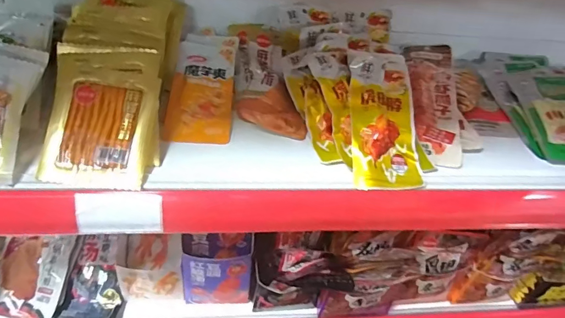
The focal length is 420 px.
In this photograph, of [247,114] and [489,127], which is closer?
[247,114]

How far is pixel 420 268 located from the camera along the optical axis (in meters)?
0.538

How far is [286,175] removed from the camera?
16.14 inches

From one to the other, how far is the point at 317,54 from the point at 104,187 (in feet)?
0.834

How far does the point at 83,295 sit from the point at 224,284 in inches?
7.21

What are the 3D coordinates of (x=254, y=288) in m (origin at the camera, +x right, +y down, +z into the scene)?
(-0.037, 0.167, 0.538)

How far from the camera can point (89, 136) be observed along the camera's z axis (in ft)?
1.266

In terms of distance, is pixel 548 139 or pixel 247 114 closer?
pixel 247 114

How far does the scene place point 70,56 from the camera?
1.315 ft

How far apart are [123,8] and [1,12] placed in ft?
0.423

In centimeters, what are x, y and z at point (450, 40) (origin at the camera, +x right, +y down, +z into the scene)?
(33.0, -23.1, 81.6)

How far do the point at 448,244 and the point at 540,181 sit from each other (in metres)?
0.143

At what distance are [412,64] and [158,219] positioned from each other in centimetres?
38.9

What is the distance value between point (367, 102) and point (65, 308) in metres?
0.455

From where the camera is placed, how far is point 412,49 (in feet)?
1.919

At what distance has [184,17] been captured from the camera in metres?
0.522

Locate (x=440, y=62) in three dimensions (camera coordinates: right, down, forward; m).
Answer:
(0.215, -0.131, 0.566)

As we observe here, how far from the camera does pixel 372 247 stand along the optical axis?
1.631 ft

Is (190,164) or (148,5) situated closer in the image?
(190,164)

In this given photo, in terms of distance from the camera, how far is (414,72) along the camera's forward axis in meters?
0.546

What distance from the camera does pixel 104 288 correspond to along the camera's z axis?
1.791 ft

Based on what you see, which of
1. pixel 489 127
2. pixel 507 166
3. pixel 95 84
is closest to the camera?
pixel 95 84

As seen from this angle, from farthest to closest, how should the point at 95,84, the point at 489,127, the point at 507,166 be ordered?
1. the point at 489,127
2. the point at 507,166
3. the point at 95,84
